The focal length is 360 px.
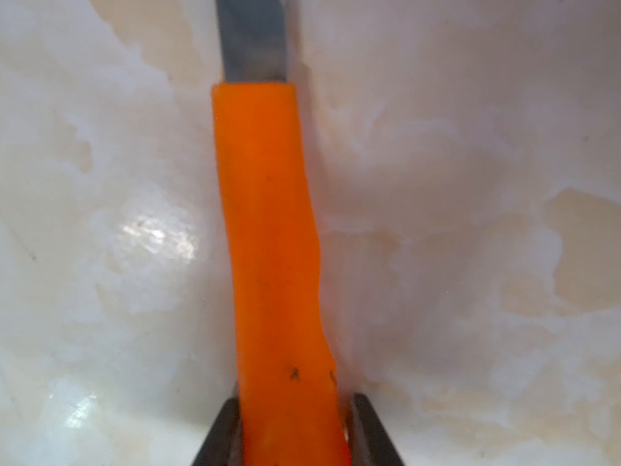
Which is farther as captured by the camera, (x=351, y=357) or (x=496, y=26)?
(x=351, y=357)

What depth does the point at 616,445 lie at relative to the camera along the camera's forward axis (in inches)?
4.06

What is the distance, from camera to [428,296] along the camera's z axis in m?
0.087

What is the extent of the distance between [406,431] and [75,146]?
10.3 cm

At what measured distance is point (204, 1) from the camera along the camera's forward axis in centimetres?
6.6

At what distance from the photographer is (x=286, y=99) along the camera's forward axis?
0.230ft

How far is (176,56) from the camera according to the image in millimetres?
69

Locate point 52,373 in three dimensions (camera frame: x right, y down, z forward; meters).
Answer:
(-0.065, 0.033, 0.091)

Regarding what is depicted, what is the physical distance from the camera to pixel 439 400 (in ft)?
0.318

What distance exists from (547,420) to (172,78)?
121 millimetres

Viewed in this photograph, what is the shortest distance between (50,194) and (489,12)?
9.7 centimetres

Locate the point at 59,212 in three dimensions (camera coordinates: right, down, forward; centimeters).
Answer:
(-5.5, -0.4, 7.8)

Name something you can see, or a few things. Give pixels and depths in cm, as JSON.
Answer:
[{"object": "small sickle", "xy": [276, 237], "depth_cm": 7.6}]

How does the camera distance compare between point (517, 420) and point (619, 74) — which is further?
point (517, 420)

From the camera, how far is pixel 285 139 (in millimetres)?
72

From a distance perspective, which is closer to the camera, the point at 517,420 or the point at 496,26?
the point at 496,26

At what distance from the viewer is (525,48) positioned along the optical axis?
2.78 inches

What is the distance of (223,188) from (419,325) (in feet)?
0.182
